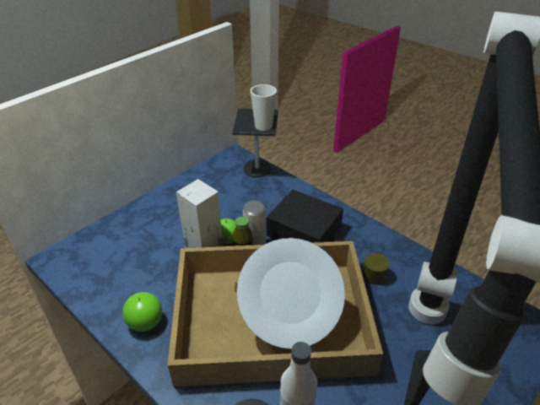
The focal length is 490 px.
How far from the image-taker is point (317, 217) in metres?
1.23

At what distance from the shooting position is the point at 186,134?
55.88 inches

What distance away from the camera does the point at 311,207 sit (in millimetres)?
1252

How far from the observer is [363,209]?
246.7 centimetres

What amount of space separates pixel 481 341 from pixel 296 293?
0.48 meters

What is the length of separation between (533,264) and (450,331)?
0.14 metres

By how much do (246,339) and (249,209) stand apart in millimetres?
294

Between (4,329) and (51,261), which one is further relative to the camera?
(4,329)

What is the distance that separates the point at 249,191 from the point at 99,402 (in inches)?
36.71

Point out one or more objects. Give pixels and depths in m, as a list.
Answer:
- can [256,221]: 1.148 m
- cup [263,105]: 1.285 m
- box [304,218]: 1.221 m
- cylinder [375,268]: 1.121 m

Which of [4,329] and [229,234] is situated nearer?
[229,234]

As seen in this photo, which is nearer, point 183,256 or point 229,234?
point 183,256

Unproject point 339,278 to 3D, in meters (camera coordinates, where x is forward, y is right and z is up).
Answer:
(1.007, 0.143, -0.156)

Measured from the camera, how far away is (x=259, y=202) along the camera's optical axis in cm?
116.4

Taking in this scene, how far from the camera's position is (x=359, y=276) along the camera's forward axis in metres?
1.07

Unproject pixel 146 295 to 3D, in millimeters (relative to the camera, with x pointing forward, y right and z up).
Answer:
(1030, -259, -195)

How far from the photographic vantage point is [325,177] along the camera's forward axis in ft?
8.76

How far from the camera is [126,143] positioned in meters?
1.27
